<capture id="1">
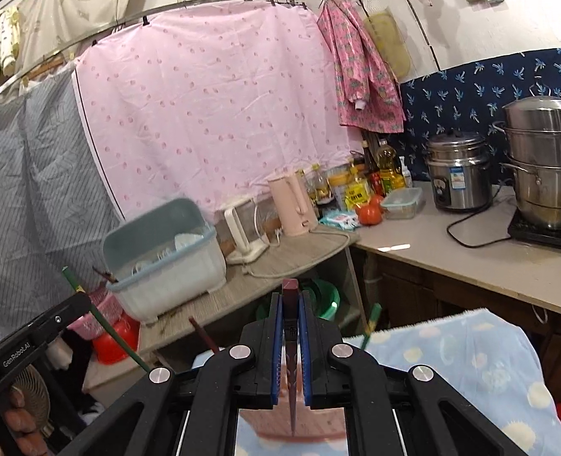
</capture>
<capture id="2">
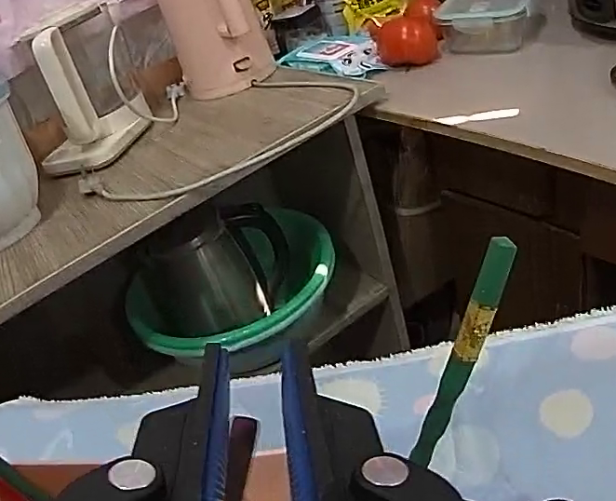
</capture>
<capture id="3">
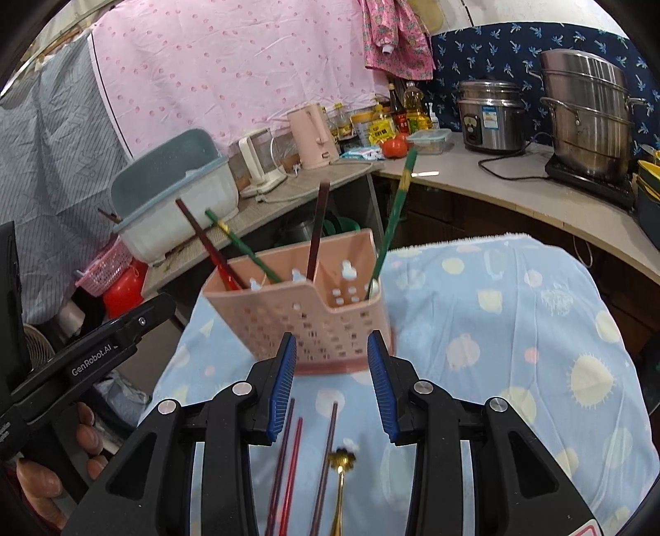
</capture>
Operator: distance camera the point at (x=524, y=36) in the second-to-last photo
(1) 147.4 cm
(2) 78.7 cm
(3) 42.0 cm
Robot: 2
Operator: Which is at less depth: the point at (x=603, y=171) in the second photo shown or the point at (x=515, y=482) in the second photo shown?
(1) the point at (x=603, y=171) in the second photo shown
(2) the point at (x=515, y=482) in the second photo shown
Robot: 2
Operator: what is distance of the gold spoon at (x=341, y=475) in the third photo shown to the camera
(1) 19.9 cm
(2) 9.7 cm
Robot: 1
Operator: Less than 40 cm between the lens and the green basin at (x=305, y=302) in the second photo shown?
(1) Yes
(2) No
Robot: 2
